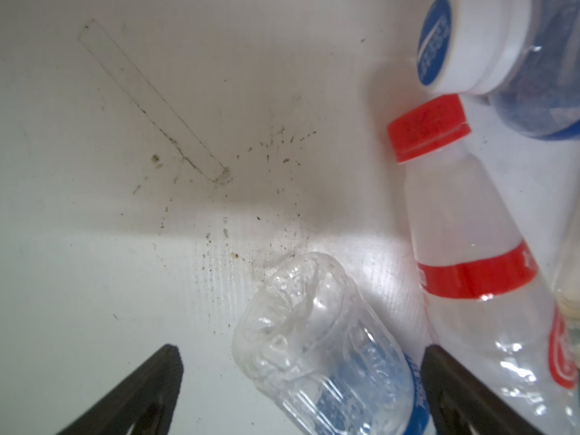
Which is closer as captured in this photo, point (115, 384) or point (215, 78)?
point (215, 78)

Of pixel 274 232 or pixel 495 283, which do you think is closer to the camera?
pixel 495 283

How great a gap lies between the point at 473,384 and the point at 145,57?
6.77 inches

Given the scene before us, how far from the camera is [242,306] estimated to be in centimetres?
15.2

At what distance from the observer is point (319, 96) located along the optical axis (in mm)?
116

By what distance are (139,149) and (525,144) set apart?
19.1 cm

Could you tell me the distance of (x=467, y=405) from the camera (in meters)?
0.07

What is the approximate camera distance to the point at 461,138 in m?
0.09

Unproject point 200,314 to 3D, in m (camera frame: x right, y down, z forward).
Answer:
(-0.054, 0.056, 0.155)

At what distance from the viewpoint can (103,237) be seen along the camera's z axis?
0.14 metres

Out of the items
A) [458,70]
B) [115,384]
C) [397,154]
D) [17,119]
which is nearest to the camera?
[458,70]

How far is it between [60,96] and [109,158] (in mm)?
32

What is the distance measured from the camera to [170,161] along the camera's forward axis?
130 mm

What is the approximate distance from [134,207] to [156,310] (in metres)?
0.06

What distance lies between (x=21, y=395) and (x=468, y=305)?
0.934 feet

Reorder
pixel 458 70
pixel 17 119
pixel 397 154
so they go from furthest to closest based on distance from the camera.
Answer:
pixel 17 119, pixel 397 154, pixel 458 70

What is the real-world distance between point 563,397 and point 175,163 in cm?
19.7

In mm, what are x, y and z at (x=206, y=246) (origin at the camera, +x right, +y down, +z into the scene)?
(-46, 15, 142)

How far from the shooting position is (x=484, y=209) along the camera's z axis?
3.69 inches

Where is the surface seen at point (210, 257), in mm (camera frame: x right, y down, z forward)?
(-45, 22, 144)

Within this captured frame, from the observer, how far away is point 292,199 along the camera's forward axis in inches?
5.16

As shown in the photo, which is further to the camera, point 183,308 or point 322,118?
point 183,308

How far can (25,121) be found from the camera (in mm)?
128
